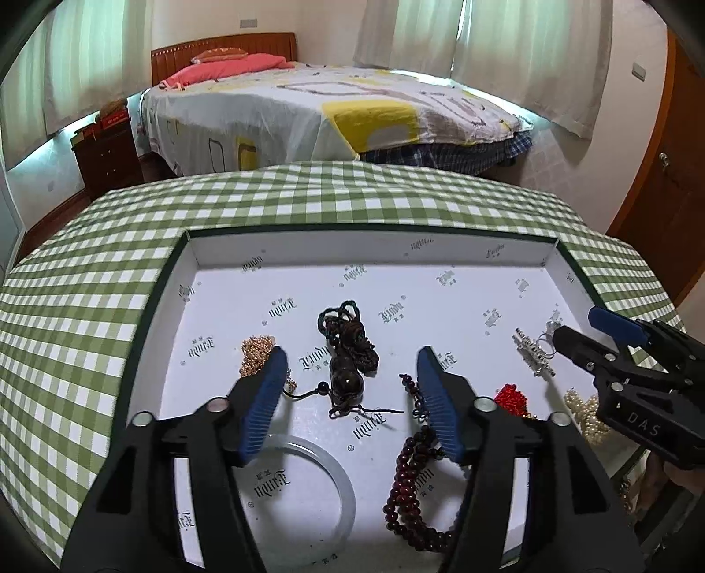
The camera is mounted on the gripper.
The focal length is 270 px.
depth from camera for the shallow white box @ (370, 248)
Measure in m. 0.199
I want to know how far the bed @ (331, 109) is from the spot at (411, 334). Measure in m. 0.342
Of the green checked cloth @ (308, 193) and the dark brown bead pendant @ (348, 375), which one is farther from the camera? green checked cloth
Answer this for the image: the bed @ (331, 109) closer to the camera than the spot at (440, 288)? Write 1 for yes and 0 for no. 0
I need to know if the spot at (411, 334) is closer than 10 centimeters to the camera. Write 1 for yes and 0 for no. 0
